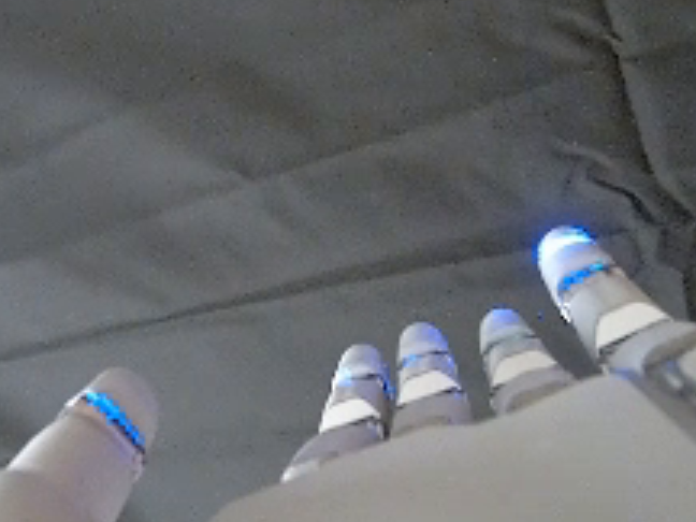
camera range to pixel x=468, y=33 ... 52.6 cm
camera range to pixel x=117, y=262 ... 59.0 cm
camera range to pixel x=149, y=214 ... 58.6 cm
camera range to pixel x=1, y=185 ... 63.3 cm
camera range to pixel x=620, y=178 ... 49.0 cm
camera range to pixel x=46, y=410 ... 59.6 cm
